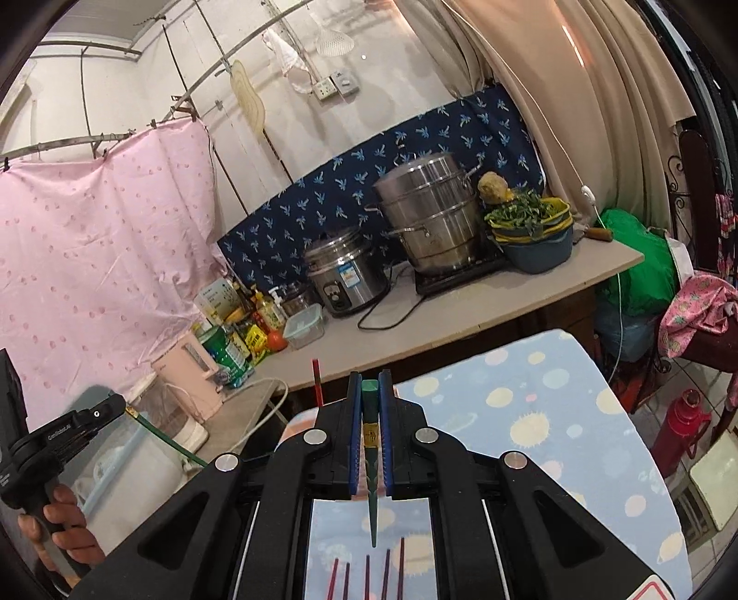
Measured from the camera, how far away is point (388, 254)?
1.187 metres

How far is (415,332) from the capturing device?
0.700 metres

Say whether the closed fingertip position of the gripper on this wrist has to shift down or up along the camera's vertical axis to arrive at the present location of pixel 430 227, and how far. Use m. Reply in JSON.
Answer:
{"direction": "up", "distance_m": 0.255}

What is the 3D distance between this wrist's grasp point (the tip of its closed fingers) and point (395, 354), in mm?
535

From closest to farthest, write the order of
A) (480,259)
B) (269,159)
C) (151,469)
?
(151,469), (480,259), (269,159)

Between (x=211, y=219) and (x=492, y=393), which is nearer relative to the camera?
(x=492, y=393)

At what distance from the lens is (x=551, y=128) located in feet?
2.248

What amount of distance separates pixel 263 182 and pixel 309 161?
0.813 ft

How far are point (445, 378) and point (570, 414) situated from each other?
266mm

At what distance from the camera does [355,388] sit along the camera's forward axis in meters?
0.105

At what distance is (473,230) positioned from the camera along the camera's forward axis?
2.458 feet

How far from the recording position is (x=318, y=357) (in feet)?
2.715

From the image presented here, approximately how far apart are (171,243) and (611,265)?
1.492m

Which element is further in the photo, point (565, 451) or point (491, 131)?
point (491, 131)

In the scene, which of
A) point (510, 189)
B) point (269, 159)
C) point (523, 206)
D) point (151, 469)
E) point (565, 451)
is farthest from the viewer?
point (269, 159)

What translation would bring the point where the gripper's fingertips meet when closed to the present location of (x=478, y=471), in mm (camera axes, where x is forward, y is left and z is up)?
(-66, -27, -6)

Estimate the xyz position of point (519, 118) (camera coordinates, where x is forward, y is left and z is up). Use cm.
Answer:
(77.9, -55.0, 71.3)

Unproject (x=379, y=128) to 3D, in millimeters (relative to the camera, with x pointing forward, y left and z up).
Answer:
(1031, -37, 765)

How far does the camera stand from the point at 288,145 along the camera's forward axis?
43.13 inches

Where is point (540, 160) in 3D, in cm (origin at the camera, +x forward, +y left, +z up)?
(79.9, -61.4, 54.3)

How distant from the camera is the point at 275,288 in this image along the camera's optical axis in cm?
126.3

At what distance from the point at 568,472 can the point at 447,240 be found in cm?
62.7

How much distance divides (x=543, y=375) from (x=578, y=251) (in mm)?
448

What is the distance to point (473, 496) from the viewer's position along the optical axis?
4.9 cm

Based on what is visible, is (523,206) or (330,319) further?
(330,319)

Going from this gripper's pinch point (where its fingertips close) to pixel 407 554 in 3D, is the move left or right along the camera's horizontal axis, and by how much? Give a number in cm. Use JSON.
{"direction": "right", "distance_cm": 4.5}

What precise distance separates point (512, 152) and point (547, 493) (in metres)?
1.090
